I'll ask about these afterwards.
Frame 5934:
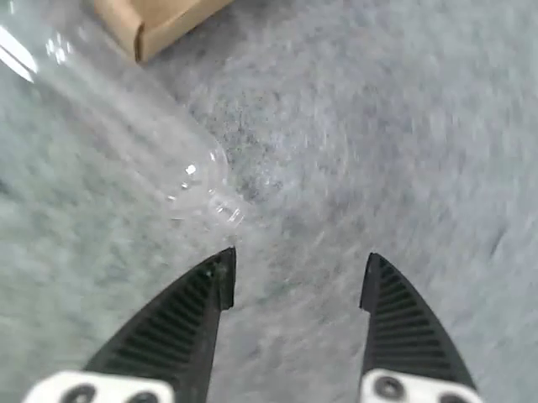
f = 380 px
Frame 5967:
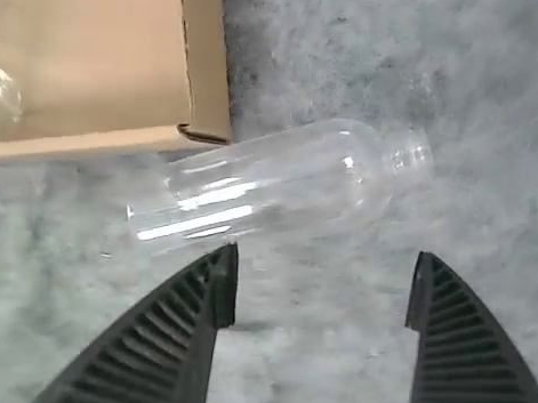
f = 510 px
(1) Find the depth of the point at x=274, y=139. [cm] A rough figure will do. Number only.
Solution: 22
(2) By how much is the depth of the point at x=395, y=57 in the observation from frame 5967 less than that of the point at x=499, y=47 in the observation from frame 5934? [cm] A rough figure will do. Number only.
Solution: 5
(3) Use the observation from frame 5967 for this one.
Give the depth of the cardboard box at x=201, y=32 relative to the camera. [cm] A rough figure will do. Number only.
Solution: 20
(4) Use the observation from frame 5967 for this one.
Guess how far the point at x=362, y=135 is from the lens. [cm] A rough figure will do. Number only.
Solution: 21
